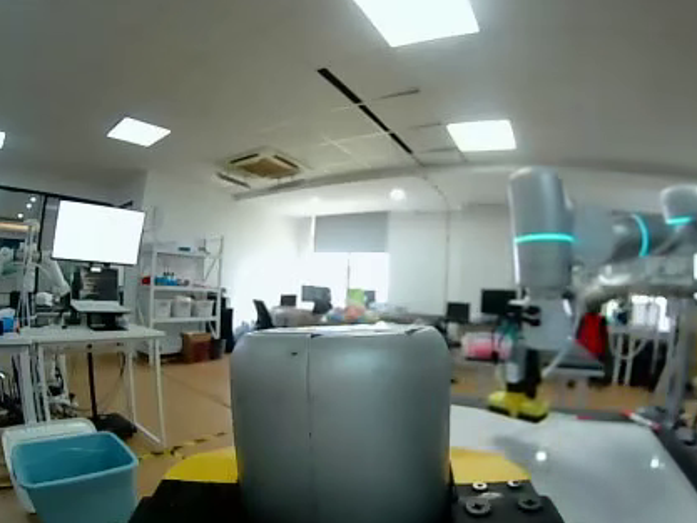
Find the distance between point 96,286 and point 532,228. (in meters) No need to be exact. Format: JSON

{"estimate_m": 2.3}

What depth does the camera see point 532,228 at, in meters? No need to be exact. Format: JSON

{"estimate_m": 0.5}

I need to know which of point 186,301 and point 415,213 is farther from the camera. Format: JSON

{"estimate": "point 415,213"}

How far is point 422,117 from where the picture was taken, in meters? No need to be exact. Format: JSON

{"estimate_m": 3.0}

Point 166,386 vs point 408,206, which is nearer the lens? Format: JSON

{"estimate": "point 166,386"}

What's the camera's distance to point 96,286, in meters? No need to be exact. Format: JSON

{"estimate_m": 1.8}

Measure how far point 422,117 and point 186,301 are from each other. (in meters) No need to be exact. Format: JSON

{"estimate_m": 3.7}

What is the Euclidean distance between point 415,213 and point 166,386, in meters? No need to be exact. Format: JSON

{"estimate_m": 4.1}

